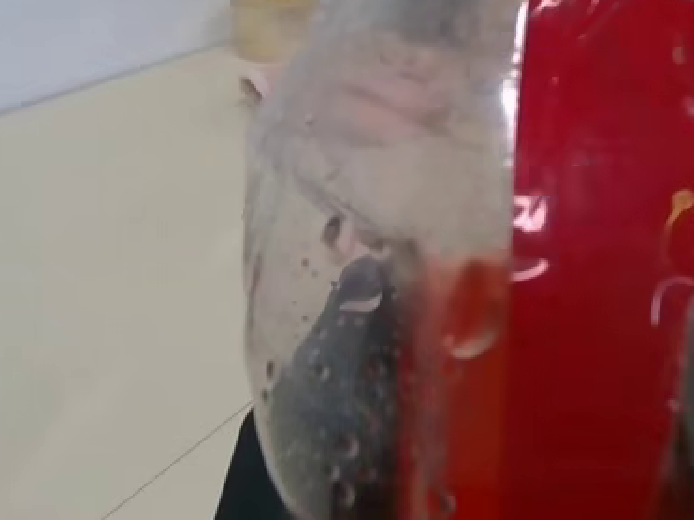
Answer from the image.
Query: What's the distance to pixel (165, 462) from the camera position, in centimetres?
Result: 26.5 centimetres
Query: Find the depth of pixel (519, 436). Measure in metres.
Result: 0.066 metres
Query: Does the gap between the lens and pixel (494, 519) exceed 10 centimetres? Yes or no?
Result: no
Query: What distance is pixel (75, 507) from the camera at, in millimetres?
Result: 253 millimetres
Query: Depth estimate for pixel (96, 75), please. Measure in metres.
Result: 0.652 metres
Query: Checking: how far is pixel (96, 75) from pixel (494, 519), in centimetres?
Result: 65.7 centimetres
